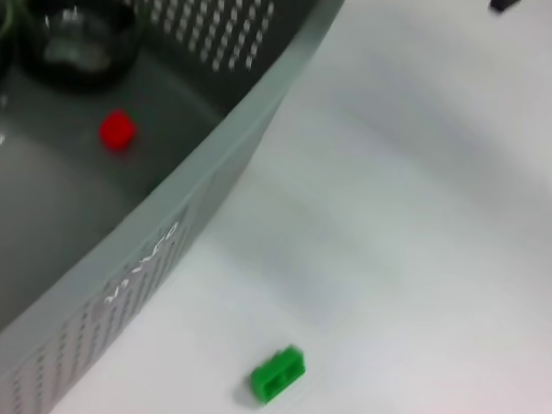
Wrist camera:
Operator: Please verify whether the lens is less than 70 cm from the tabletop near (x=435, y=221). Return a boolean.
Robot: true
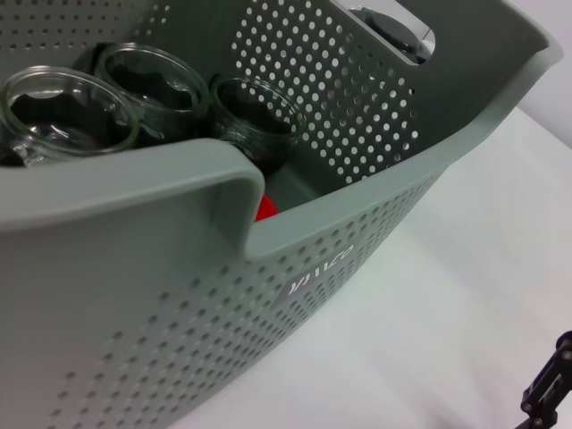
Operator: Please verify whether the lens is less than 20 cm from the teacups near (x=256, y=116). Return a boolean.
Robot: false
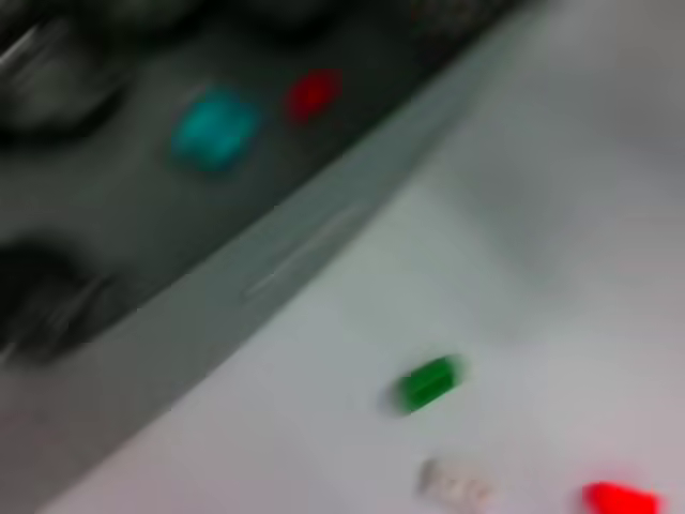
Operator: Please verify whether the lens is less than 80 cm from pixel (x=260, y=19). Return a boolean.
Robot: true
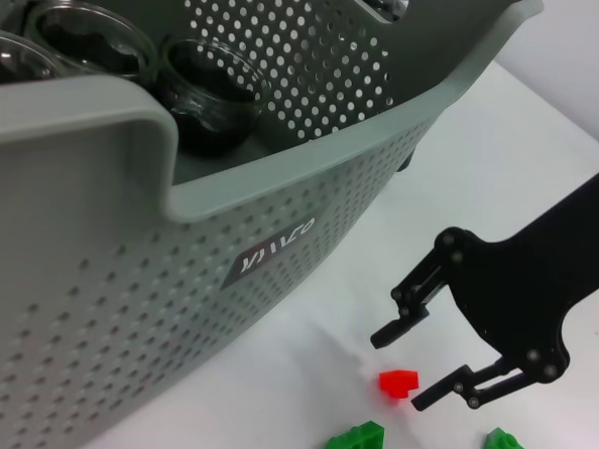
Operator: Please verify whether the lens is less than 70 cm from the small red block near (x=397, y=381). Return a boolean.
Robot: true
